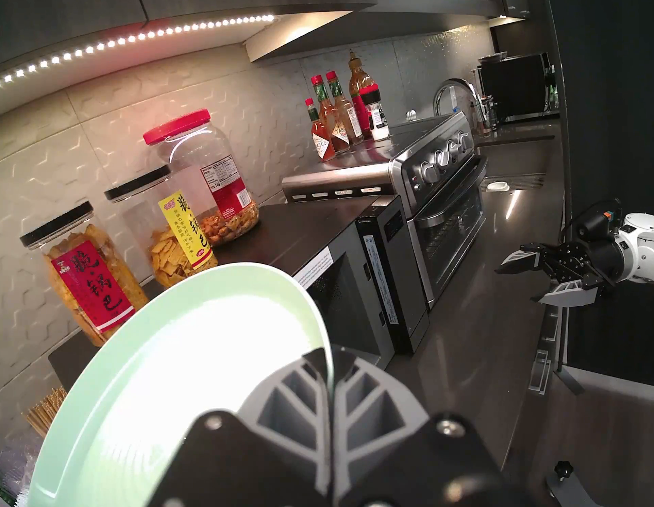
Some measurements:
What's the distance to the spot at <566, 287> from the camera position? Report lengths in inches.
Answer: about 15.4 inches
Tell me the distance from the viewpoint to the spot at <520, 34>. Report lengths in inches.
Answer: about 95.7 inches
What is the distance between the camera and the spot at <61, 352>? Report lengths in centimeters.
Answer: about 44.5 centimeters
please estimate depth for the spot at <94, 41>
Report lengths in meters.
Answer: about 0.265 meters
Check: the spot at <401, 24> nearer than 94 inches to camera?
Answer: yes
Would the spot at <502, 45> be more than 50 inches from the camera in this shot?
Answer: yes
